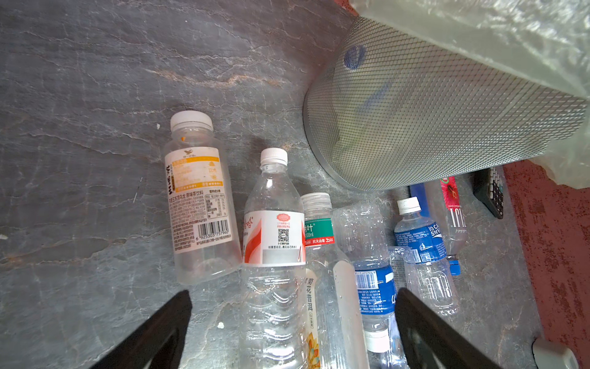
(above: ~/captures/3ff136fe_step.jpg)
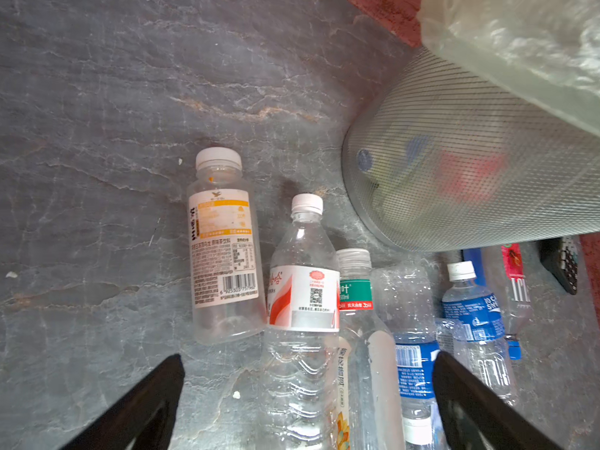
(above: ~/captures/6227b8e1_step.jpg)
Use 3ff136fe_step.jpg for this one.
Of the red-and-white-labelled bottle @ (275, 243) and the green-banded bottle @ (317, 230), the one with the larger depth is the green-banded bottle.
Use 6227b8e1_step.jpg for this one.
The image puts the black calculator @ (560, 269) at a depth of forty-eight centimetres.
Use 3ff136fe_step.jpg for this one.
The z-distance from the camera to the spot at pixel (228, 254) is eighteen centimetres.
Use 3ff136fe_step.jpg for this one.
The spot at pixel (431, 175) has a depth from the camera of twenty-four centimetres.
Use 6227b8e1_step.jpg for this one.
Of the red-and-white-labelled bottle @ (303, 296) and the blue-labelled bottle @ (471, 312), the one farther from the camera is the blue-labelled bottle.
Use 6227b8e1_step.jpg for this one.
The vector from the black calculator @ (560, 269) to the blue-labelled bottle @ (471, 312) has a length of thirty-four centimetres.
